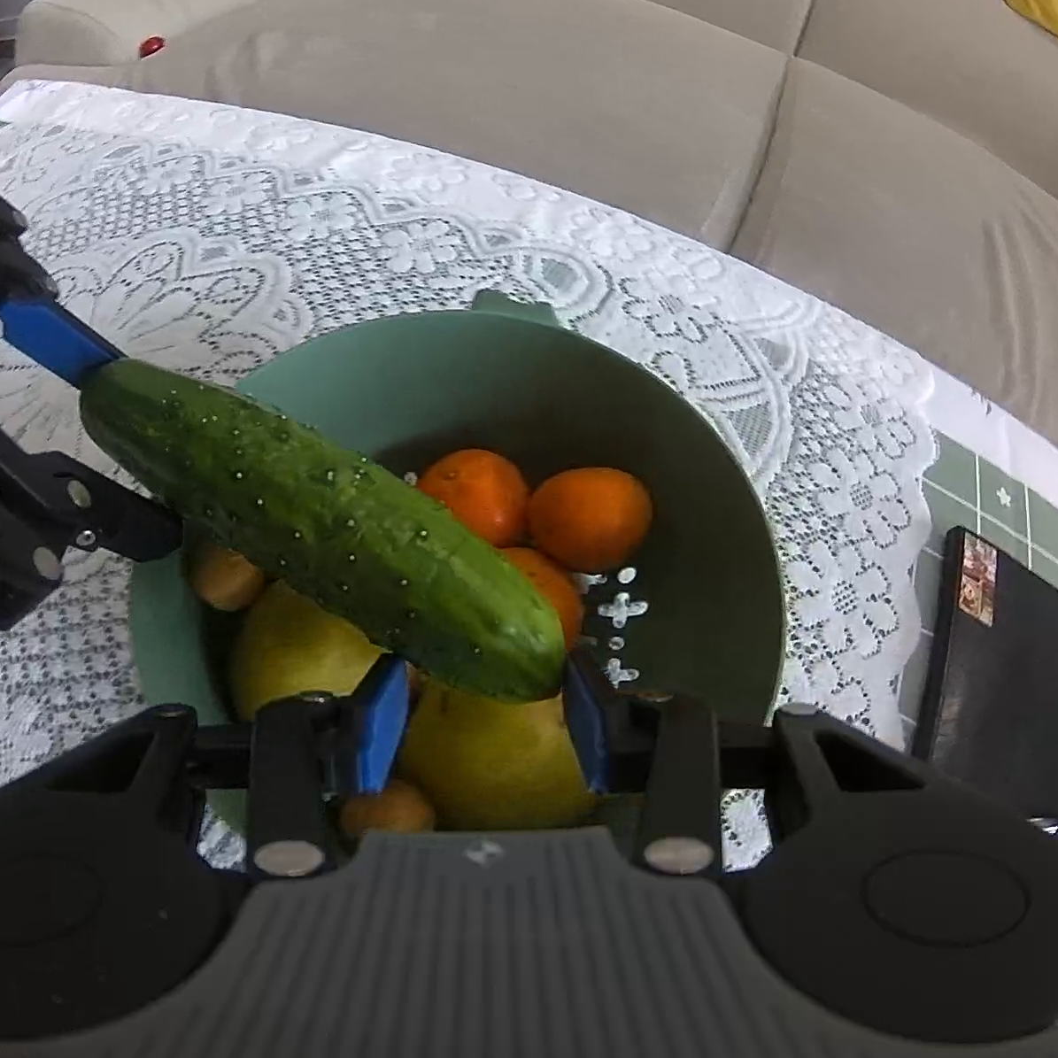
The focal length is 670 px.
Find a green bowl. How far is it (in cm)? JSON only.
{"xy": [405, 389], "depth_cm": 25.2}
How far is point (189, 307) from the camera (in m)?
0.34
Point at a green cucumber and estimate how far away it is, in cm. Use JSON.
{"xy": [301, 505], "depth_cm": 15.0}
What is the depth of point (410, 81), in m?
0.52
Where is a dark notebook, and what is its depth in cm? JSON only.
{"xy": [1015, 693], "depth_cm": 24.1}
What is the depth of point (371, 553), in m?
0.14
